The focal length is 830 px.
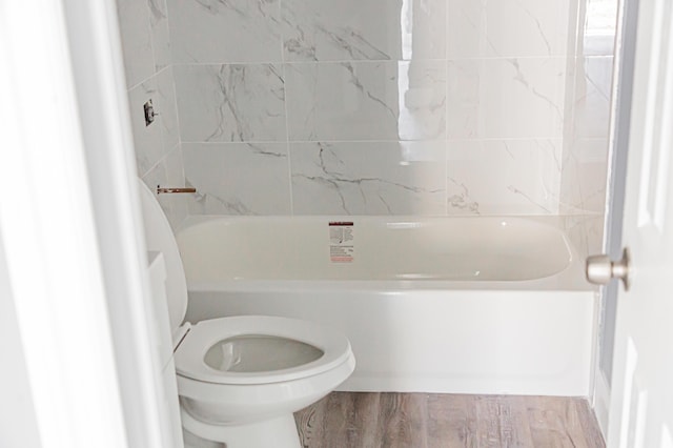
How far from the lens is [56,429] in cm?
99

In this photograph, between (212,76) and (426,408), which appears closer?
(426,408)

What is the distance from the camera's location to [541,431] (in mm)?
2582

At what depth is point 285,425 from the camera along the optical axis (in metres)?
2.32

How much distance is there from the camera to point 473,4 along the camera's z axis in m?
3.13

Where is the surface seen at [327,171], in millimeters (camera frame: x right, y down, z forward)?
(-37, -216, 3430)

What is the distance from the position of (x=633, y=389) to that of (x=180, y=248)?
96.1 inches

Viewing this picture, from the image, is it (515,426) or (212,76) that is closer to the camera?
(515,426)

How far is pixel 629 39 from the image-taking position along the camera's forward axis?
232 centimetres

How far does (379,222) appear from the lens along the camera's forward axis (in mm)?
3416

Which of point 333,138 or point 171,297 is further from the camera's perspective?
point 333,138

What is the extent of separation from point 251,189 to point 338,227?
40 cm

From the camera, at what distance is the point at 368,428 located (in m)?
2.64

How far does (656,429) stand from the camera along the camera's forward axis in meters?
1.04

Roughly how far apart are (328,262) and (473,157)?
0.74 meters

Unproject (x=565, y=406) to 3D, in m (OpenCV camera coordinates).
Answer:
(0.75, 0.60, 2.72)

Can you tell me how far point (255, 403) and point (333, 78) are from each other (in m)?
1.58

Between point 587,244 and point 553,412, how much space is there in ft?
1.87

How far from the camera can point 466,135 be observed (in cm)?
331

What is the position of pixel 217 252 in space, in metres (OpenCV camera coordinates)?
(-0.51, 0.12, 3.50)

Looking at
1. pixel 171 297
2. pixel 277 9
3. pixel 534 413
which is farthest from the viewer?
pixel 277 9

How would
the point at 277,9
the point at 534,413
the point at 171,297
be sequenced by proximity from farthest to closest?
1. the point at 277,9
2. the point at 534,413
3. the point at 171,297

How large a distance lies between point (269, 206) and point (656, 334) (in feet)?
8.49
